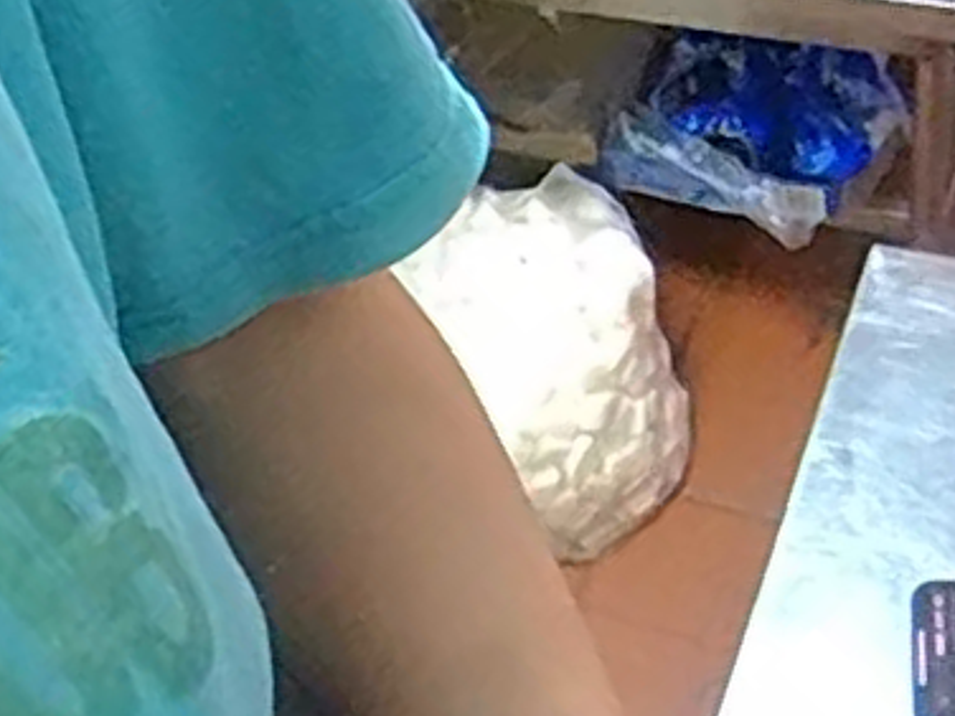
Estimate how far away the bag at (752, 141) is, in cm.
156.5
